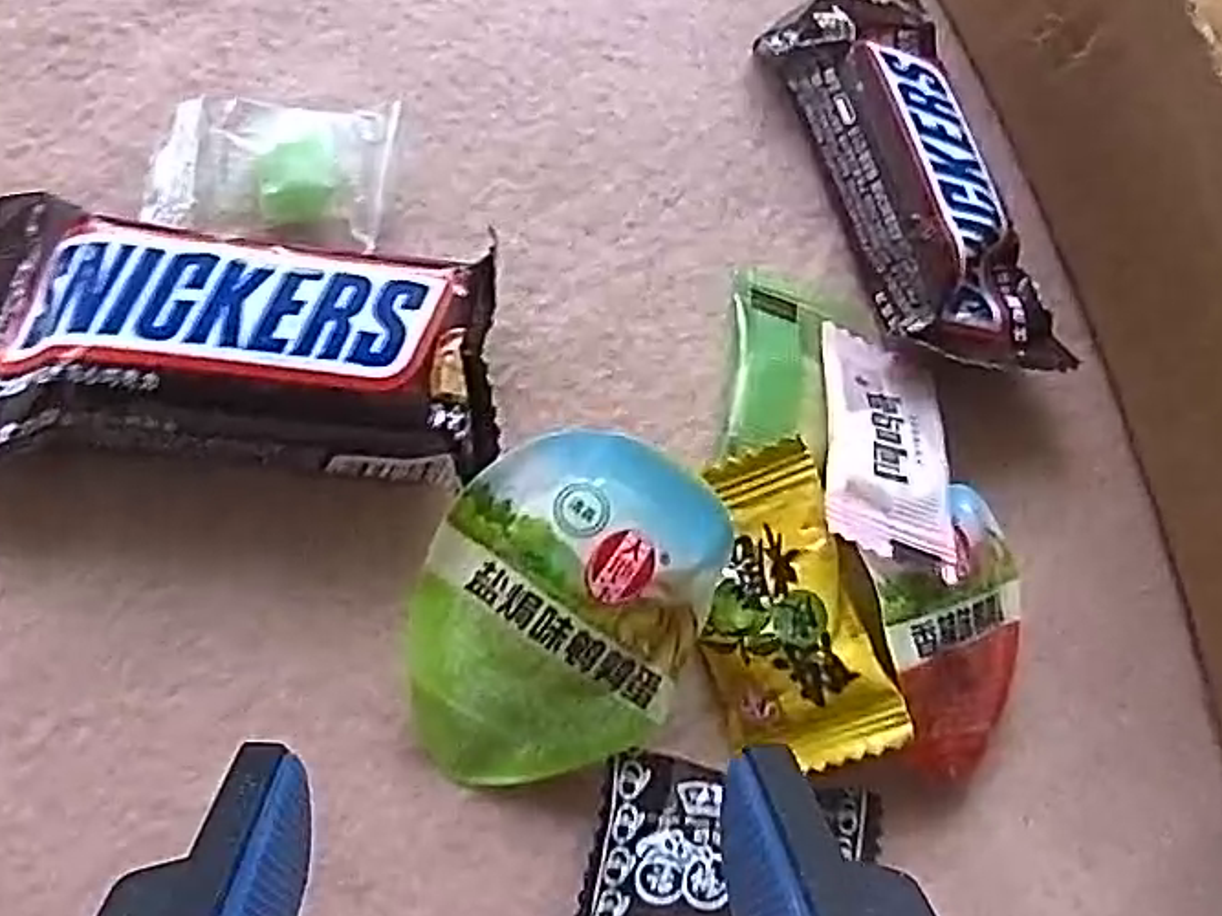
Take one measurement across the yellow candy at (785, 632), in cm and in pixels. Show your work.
True size ≈ 4.7 cm
Edge pixels: (723, 460), (834, 765)
Size in the image = √((834 - 723)² + (765 - 460)²) = 325 px
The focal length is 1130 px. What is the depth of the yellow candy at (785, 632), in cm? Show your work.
Distance from the camera = focal length × true size / size in the image = 1130 × 4.7 / 325 = 16.3 cm
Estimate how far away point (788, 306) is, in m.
0.183
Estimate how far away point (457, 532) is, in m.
0.145
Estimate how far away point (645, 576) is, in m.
0.144
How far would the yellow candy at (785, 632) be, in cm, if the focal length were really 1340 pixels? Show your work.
Distance from the camera = focal length × true size / size in the image = 1340 × 4.7 / 325 = 19.4 cm
